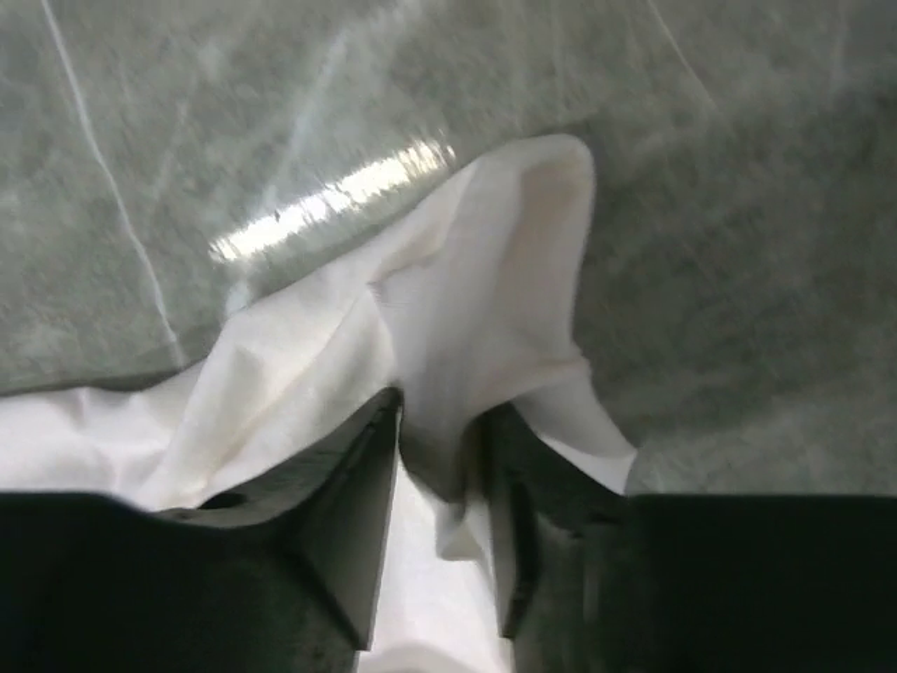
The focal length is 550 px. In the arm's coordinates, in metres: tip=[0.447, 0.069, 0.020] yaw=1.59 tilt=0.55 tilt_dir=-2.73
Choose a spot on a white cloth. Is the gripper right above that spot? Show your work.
White cloth: at (450, 309)
Spot straight below the gripper: (439, 402)
Offset right in the picture ≈ 0.007 m
Offset up in the picture ≈ 0.031 m
Picture right, in the arm's axes = (cos(yaw), sin(yaw)) = (cos(1.59), sin(1.59)) = (-0.019, 1.000)
Picture up, in the arm's axes = (-sin(yaw), cos(yaw)) = (-1.000, -0.019)
Move = offset right × picture right + offset up × picture up = 0.007 × (-0.019, 1.000) + 0.031 × (-1.000, -0.019) = (-0.031, 0.006) m
New position = tip + move = (0.447, 0.069) + (-0.031, 0.006) = (0.416, 0.075) m
Distance to move = √((-0.031)² + 0.006²) = 0.032 m
Lined up (within 0.02 m)? 0.032 ≥ 0.02, so no
